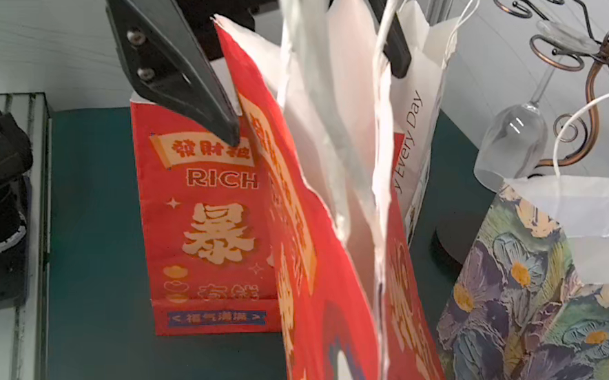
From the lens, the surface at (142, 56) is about 22.8 cm away.
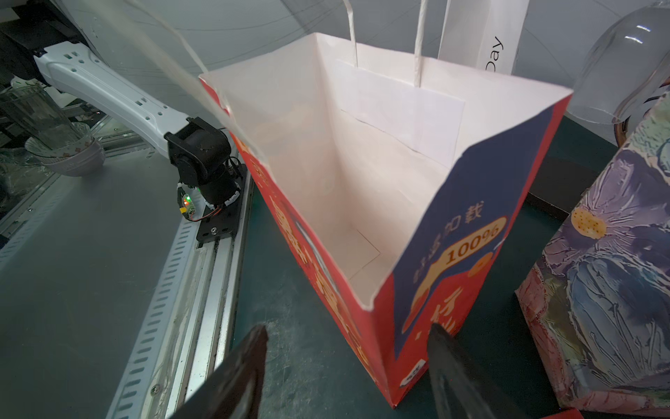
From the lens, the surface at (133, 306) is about 35.6 cm away.
